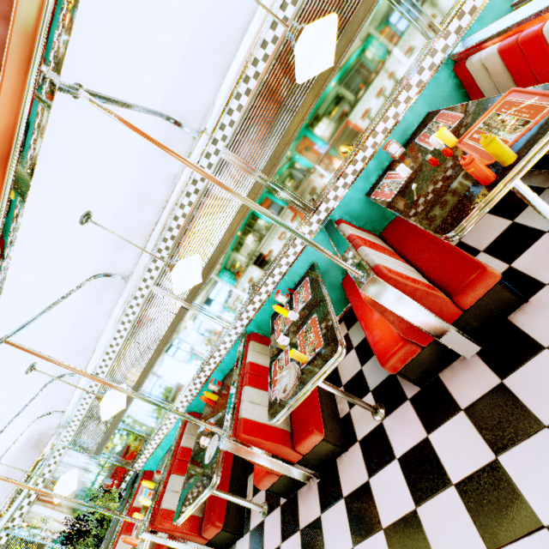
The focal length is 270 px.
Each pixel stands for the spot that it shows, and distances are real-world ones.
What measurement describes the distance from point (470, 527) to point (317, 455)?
135cm

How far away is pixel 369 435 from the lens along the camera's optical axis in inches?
100

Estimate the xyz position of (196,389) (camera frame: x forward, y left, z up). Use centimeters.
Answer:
(453, 130, -190)

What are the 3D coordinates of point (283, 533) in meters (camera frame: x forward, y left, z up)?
(2.83, -0.09, -2.67)

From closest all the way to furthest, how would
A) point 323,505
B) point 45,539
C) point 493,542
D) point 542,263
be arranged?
point 493,542, point 542,263, point 323,505, point 45,539

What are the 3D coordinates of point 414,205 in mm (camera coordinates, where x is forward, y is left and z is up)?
(2158, -1103, 543)

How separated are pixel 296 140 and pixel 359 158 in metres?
0.73

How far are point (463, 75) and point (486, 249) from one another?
1.69 metres

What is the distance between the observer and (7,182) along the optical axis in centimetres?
130

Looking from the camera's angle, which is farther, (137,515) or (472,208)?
(137,515)

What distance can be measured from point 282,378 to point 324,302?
805mm

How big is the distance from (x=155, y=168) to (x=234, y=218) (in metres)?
0.98

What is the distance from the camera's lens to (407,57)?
2693 millimetres

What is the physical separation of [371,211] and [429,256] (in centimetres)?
111

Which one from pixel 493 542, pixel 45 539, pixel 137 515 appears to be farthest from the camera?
pixel 45 539

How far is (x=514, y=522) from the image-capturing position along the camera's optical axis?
1457 mm

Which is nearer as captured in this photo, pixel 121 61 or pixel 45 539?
pixel 121 61

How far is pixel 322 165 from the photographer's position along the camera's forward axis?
3113mm

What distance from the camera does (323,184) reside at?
10.5 ft

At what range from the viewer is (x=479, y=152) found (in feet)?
5.91

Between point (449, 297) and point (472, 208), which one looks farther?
point (449, 297)

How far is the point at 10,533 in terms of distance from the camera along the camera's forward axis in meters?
4.57

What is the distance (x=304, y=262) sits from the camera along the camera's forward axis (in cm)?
358
